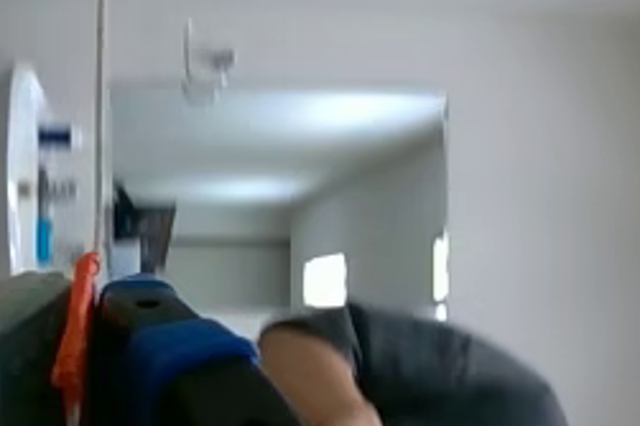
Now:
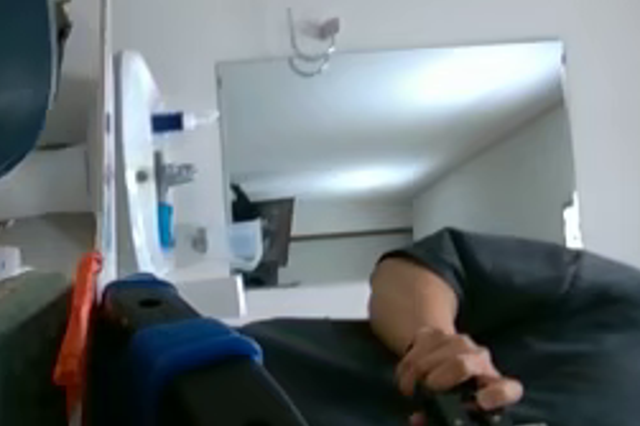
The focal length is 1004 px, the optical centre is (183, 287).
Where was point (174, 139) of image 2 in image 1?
[61, 155]
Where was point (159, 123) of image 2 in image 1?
[46, 137]
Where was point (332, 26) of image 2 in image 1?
[226, 58]
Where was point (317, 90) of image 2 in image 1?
[206, 113]
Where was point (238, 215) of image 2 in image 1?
[117, 234]
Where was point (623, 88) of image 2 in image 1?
[498, 147]
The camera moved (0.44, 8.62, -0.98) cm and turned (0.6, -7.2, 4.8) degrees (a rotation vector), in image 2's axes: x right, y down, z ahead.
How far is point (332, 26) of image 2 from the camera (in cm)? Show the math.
In image 1: (226, 58)
Lens distortion: small
Corrected for the turn = (226, 58) rotated by (-0.6, 7.2, -4.8) degrees = (334, 58)
Disparity in y = 58 - 26 = 32 px
Pixels from centre = 58 - 287 = -229 px
Depth = (focal length * move down - pixels from centre * move ahead) / disparity = (1004 * 8.62 - (-229) * (-0.98)) / 32 = (8654.48 - 224.42) / 32 = 8430.06 / 32 = 263.4 cm
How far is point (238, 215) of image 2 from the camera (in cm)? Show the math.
In image 1: (117, 234)
Lens distortion: small
Corrected for the turn = (117, 234) rotated by (-0.6, 7.2, -4.8) degrees = (239, 245)
Disparity in y = 245 - 215 = 30 px
Pixels from centre = 245 - 287 = -42 px
Depth = (focal length * move down - pixels from centre * move ahead) / disparity = (1004 * 8.62 - (-42) * (-0.98)) / 30 = (8654.48 - 41.16) / 30 = 8613.32 / 30 = 287.1 cm
